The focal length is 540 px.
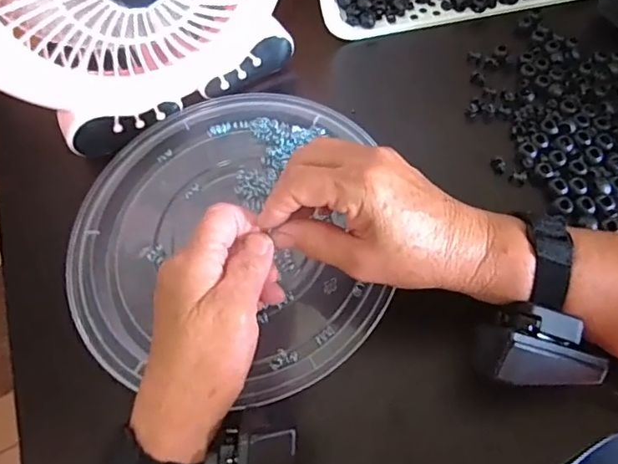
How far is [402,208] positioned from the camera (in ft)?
0.950

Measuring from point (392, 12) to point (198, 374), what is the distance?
363mm

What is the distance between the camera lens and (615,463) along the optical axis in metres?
0.444

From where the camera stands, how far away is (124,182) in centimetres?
43.7

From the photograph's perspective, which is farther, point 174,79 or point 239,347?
point 174,79

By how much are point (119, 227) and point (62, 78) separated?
118 millimetres

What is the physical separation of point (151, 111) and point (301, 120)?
0.122 meters

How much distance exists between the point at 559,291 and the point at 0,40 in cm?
38.4

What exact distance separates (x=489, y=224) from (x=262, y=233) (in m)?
0.136

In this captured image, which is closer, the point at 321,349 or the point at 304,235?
the point at 304,235

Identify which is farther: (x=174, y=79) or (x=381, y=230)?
(x=174, y=79)

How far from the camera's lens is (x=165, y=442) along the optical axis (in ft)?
0.941

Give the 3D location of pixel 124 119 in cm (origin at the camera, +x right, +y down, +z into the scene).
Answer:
(-14.6, -9.3, 43.4)

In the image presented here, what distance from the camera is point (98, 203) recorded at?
426mm

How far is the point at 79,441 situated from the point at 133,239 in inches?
5.25

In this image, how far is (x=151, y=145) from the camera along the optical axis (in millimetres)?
446

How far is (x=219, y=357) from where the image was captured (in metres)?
0.287

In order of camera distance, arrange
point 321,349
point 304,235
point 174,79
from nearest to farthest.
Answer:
1. point 304,235
2. point 321,349
3. point 174,79

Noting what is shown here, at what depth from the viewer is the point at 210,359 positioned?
28.5 cm

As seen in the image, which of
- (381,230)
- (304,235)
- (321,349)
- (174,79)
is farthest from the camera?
(174,79)

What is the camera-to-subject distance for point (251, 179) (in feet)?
1.400

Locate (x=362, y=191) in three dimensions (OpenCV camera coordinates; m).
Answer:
(0.029, -0.023, 0.286)

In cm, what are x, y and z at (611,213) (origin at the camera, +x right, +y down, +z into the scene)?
(22.3, -1.4, 37.8)
